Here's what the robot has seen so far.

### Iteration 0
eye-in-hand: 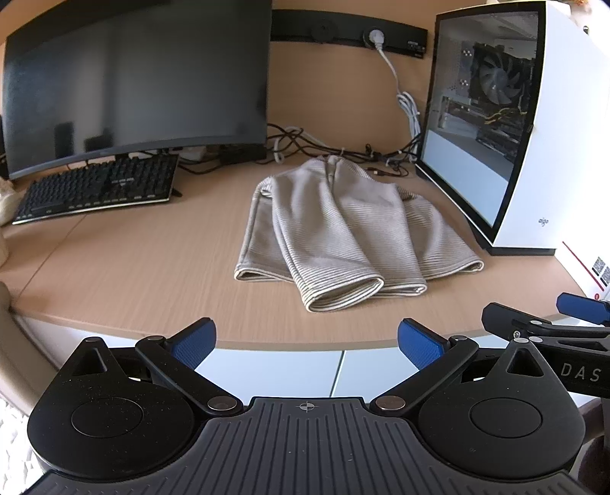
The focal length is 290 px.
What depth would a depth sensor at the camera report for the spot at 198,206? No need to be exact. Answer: Around 470 mm
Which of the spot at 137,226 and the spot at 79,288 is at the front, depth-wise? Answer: The spot at 79,288
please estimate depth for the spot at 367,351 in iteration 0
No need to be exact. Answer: Around 285 mm

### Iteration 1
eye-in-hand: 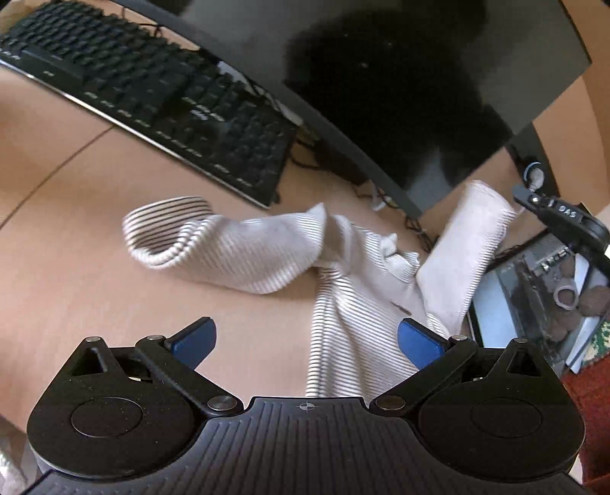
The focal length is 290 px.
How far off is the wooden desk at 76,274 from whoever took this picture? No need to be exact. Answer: Around 156 mm
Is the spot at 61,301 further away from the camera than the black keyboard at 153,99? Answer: No
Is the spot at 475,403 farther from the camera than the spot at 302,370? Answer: No
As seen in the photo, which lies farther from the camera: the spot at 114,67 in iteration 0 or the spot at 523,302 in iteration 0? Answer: The spot at 114,67 in iteration 0

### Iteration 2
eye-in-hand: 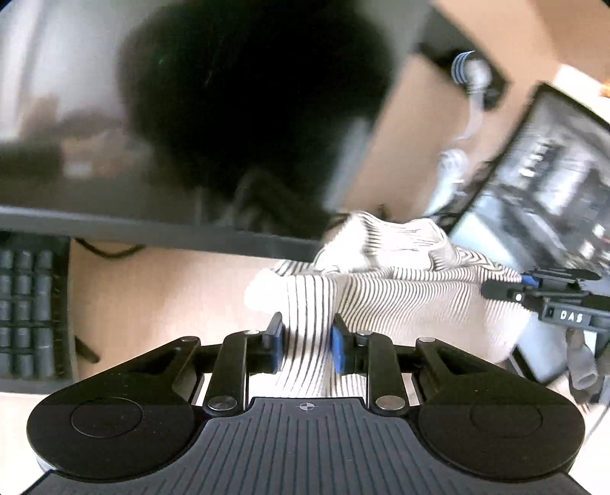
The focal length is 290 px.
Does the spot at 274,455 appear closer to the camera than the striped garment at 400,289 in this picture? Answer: Yes
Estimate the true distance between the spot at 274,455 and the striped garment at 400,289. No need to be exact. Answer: Around 168 mm
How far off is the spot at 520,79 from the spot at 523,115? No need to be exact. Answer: Around 112 mm
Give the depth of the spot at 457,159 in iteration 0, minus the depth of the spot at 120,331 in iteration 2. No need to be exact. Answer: 291 mm
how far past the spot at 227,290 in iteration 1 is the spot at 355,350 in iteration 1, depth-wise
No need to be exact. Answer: Around 61 mm

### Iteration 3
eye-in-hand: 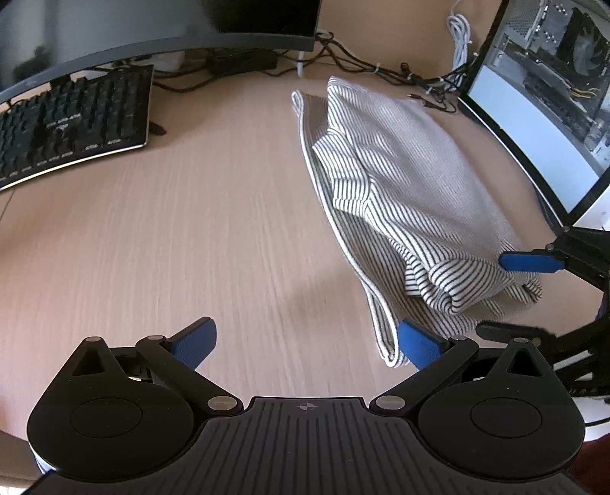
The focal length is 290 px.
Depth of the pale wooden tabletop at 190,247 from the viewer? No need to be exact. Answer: Around 203 mm
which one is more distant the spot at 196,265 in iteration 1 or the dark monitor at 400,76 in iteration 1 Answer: The dark monitor at 400,76 in iteration 1
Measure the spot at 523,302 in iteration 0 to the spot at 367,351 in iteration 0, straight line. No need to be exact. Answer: Around 250 mm
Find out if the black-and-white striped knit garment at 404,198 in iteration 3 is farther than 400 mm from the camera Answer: No
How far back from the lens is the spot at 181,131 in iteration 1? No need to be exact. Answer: Around 260 mm
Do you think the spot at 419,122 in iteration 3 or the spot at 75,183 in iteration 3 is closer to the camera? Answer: The spot at 75,183 in iteration 3
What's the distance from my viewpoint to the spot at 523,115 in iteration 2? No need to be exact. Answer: Around 348 mm
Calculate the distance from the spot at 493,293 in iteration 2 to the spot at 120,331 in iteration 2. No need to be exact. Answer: Around 318 mm
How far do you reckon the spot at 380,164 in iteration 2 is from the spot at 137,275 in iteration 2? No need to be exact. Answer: Around 391 mm
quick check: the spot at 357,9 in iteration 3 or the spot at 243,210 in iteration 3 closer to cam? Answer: The spot at 243,210 in iteration 3
